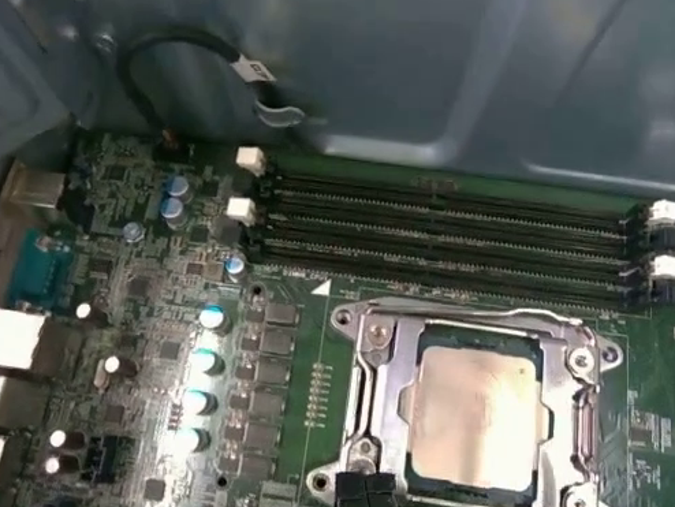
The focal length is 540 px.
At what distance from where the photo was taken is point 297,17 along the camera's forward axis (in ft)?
0.508

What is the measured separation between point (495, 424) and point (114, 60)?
0.167 metres

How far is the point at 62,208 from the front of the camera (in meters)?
0.182

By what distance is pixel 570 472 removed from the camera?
169mm

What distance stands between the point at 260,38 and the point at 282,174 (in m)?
0.053

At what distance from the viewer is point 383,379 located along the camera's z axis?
0.587 feet

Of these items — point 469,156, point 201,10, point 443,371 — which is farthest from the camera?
point 469,156

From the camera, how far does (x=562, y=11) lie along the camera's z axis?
138mm

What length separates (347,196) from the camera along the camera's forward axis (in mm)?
205

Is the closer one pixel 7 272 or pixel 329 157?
pixel 7 272

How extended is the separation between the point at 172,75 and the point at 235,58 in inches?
0.98

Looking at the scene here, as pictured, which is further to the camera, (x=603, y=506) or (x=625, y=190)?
(x=625, y=190)

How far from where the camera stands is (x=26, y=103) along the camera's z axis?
14.9 cm

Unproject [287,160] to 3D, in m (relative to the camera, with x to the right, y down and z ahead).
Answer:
(-0.019, -0.035, 0.211)

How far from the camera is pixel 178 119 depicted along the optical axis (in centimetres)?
20.4

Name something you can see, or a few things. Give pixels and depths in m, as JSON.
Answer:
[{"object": "case wall", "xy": [442, 51], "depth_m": 0.159}, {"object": "silver cpu cover", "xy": [469, 321], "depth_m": 0.188}]

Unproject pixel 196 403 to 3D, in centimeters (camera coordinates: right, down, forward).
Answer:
(-4.6, 4.9, 17.3)

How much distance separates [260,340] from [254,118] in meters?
0.081
